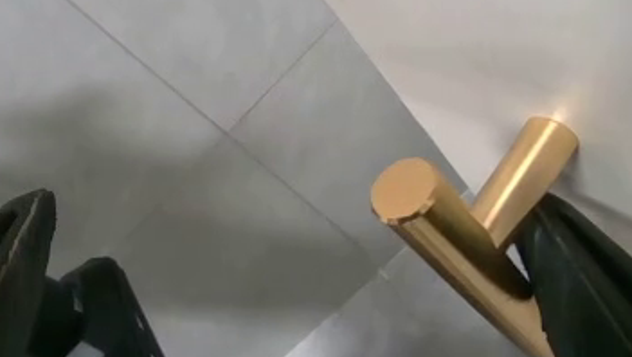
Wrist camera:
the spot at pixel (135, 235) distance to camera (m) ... 0.706
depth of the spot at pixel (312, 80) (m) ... 0.673
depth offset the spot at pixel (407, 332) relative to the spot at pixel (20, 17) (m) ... 0.357
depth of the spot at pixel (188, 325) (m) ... 0.839
